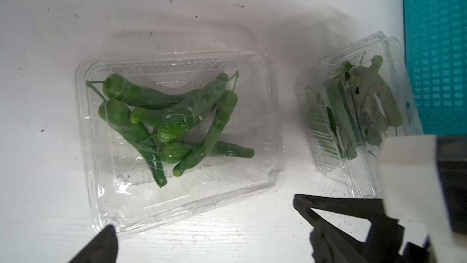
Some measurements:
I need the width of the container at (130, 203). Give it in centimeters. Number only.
22.9
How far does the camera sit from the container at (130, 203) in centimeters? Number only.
22.4
